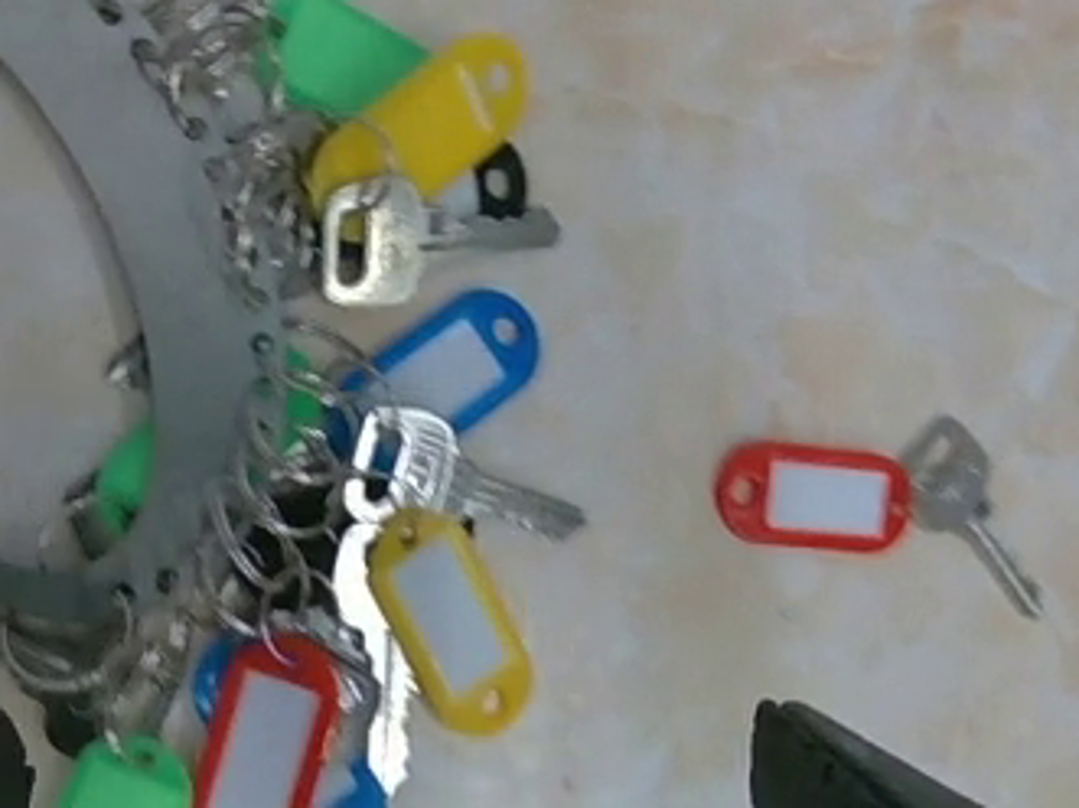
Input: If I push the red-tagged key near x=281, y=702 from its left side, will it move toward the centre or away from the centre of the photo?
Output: toward the centre
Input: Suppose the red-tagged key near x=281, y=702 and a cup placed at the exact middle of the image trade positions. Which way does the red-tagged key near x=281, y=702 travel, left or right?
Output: right
